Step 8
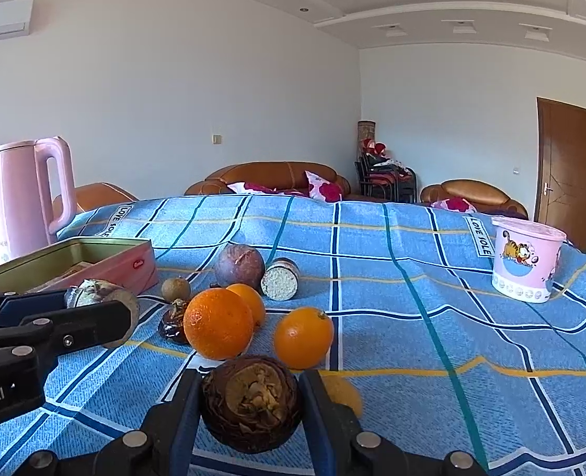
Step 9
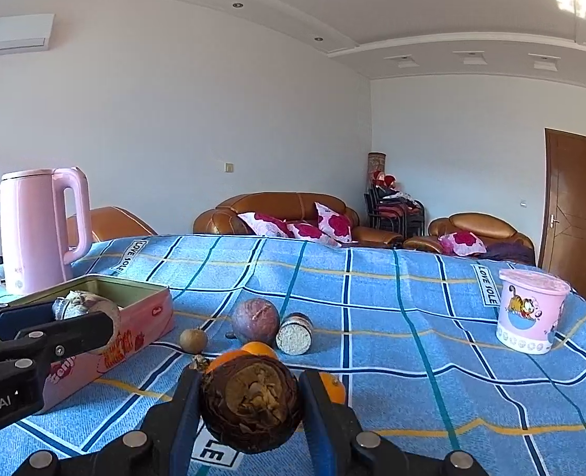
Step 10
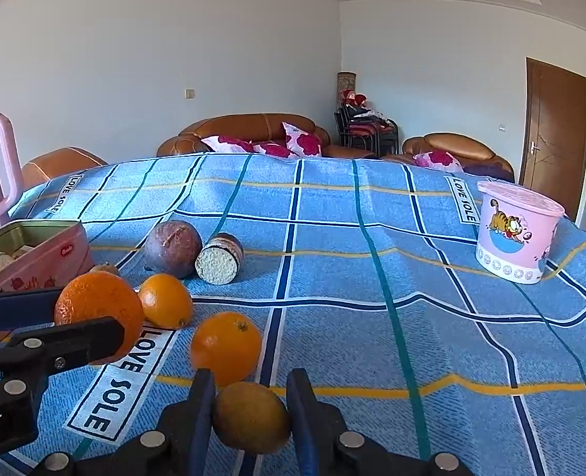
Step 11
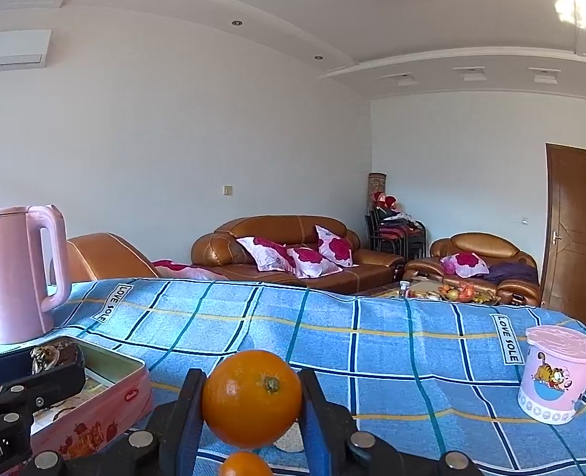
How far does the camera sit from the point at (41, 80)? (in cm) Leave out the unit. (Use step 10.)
156.0
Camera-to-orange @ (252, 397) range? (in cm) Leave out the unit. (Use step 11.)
8.6
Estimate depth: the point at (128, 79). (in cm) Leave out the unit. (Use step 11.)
216.2
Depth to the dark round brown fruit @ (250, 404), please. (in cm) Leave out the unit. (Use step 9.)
9.0
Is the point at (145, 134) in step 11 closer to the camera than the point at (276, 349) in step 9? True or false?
false
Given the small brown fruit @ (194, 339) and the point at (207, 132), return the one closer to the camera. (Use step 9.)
small brown fruit @ (194, 339)
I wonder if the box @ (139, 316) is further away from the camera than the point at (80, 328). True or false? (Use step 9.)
true
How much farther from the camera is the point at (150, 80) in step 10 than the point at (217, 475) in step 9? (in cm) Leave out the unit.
213.4
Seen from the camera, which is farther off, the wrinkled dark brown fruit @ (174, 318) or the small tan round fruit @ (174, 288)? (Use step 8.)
small tan round fruit
